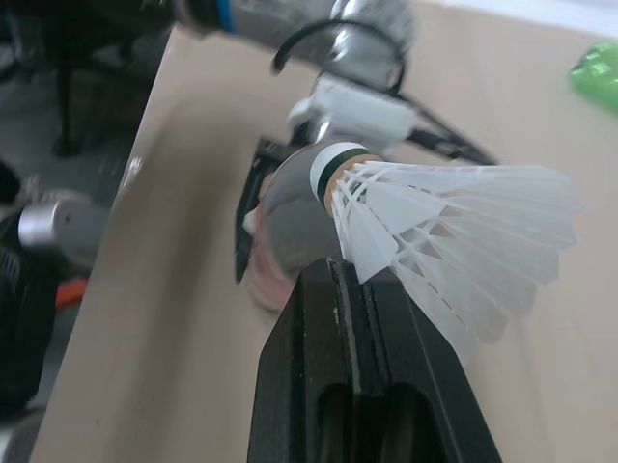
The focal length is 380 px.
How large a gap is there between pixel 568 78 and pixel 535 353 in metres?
0.453

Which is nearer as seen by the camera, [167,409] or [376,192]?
[376,192]

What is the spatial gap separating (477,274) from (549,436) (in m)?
0.227

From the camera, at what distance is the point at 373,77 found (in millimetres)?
237

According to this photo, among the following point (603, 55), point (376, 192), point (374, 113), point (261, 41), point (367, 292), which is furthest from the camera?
point (603, 55)

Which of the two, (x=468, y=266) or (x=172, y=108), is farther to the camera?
(x=172, y=108)

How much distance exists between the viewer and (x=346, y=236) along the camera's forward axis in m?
0.092

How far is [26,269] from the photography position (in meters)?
0.349

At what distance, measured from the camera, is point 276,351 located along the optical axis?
2.49 inches

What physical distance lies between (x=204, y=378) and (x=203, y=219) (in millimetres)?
119

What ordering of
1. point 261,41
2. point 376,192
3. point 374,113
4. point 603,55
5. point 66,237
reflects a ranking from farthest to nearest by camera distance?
point 603,55, point 66,237, point 261,41, point 374,113, point 376,192

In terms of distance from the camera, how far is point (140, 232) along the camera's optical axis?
278 mm

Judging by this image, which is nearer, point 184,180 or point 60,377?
point 60,377

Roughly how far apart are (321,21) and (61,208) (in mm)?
319

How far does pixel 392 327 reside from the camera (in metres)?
0.065

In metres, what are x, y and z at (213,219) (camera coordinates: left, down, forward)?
(0.076, -0.010, 0.297)

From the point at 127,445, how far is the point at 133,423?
0.035 ft

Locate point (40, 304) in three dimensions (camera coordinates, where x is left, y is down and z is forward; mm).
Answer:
(251, 66, 347)

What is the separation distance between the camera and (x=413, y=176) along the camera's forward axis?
103 millimetres

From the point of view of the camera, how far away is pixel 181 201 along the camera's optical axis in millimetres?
300

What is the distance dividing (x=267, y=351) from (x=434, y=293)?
6.5cm

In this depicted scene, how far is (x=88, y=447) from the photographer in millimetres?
204

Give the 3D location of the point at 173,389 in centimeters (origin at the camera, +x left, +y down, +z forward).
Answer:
(8.3, 9.5, 22.8)
